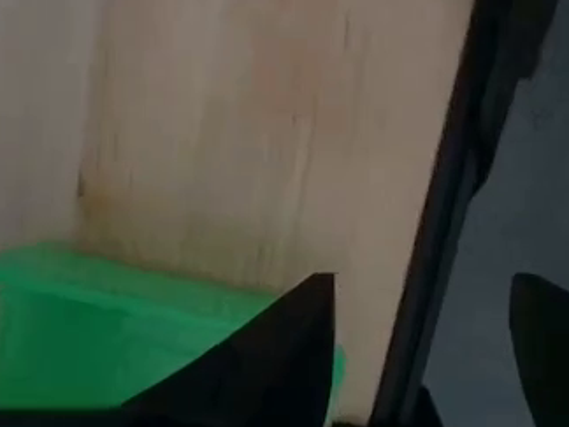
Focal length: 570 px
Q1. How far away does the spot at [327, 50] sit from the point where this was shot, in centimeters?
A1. It's 24 centimeters away.

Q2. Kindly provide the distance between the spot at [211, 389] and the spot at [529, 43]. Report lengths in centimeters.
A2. About 19 centimeters apart.

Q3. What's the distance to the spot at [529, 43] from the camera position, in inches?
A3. Somewhere near 8 inches.

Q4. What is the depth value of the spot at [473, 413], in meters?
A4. The spot at [473, 413] sits about 1.26 meters away.

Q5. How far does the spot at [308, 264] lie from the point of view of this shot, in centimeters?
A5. The spot at [308, 264] sits about 27 centimeters away.

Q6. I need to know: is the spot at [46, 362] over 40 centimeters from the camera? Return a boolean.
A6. False

